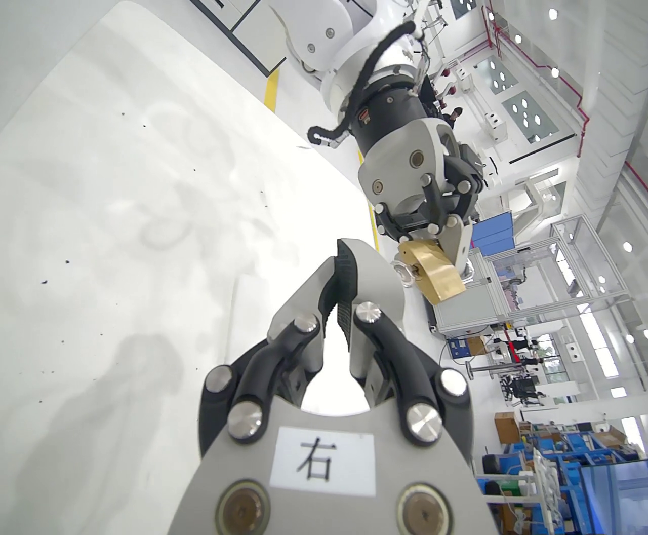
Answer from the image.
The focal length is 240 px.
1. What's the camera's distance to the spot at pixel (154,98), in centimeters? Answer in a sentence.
In this image, the depth of the spot at pixel (154,98) is roughly 27.7 centimeters.
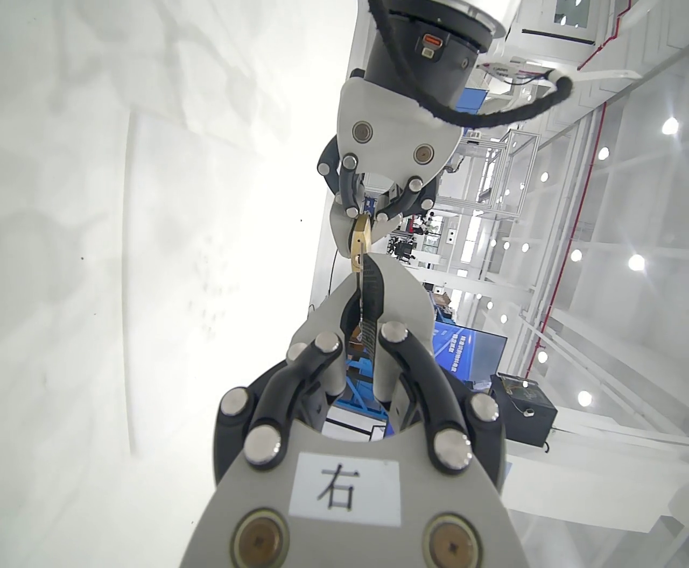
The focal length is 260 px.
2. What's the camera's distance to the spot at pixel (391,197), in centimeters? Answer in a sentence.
In this image, the depth of the spot at pixel (391,197) is roughly 18.5 centimeters.
